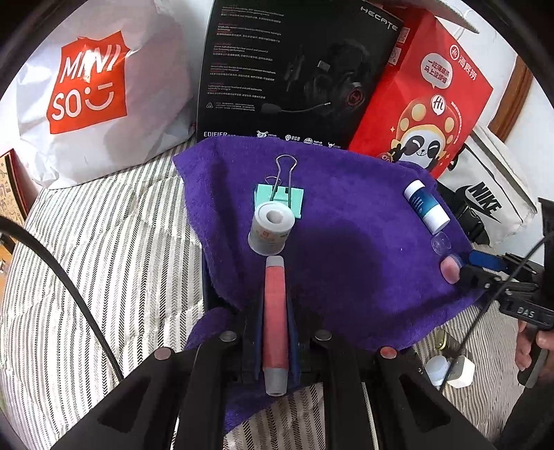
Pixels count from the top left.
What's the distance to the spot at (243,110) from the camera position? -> About 20.9 cm
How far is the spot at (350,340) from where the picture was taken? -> About 13.5 cm
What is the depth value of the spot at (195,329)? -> About 8.7 cm
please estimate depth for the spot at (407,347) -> About 13.5 cm
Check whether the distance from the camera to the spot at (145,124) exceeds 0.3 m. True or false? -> False
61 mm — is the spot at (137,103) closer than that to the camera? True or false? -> False
